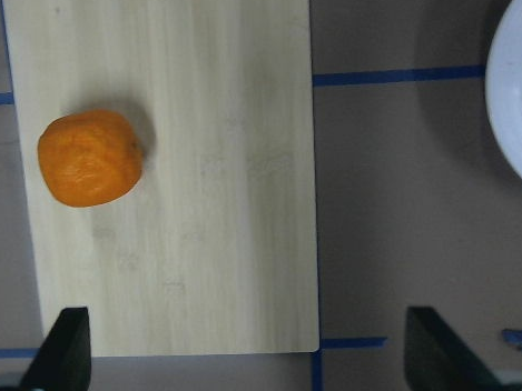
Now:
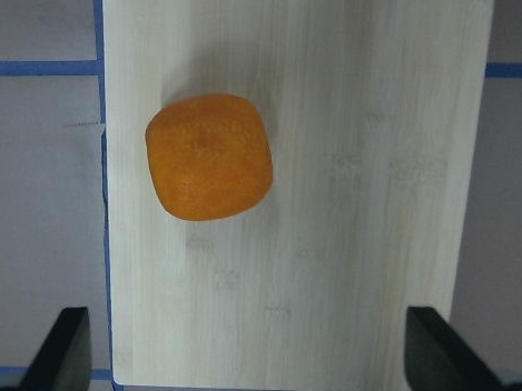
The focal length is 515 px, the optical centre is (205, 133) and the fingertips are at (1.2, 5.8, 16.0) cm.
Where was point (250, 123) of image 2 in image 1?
[112, 128]
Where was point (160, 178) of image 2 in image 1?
[46, 173]
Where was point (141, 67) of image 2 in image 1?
[42, 91]
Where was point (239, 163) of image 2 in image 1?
[102, 158]
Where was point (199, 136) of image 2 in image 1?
[71, 139]
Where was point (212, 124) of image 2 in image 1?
[80, 130]
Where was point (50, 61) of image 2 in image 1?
out of view
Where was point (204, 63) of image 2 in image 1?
[91, 89]
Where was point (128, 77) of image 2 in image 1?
[33, 100]
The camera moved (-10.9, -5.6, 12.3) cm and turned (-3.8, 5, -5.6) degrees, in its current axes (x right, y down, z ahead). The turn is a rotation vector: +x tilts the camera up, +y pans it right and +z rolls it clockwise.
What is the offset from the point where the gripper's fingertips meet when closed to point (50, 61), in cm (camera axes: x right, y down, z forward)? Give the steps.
Same point in image 1: out of view, so can't triangulate
Depth by eye ≈ 30.1 cm
Right of the camera = (x − centre x) × depth / focal length = (50 − 205) × 30.1 / 515 = -9.1 cm
Down from the camera = (y − centre y) × depth / focal length = (61 − 133) × 30.1 / 515 = -4.2 cm
Offset = (right, down, depth) − fingertips = (-9.1, -4.2, 30.1) − (1.2, 5.8, 16.0) = (-10.3, -10.0, 14.1) cm
Would the fingertips close on that exact spot? no
